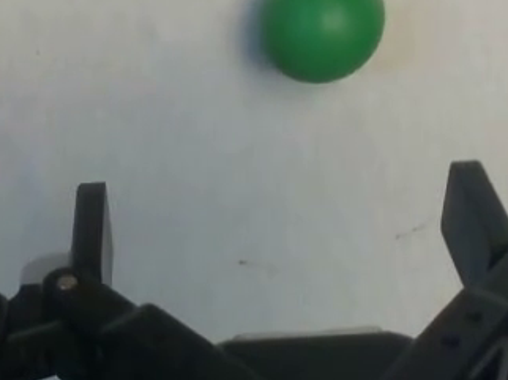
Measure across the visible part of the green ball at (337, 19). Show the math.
Actual size ≈ 4.3 cm
Edges: (261, 19), (384, 19)
Size in the image = 384 - 261 = 123 px
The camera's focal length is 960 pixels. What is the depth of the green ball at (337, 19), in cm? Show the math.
Distance from the camera = focal length · actual size / size in the image = 960 · 4.3 / 123 = 33.6 cm
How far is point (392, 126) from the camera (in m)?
0.392
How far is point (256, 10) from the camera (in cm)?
36.4
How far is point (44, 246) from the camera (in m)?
0.422
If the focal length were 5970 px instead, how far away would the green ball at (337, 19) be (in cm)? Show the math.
Distance from the camera = focal length · actual size / size in the image = 5970 · 4.3 / 123 = 208.7 cm
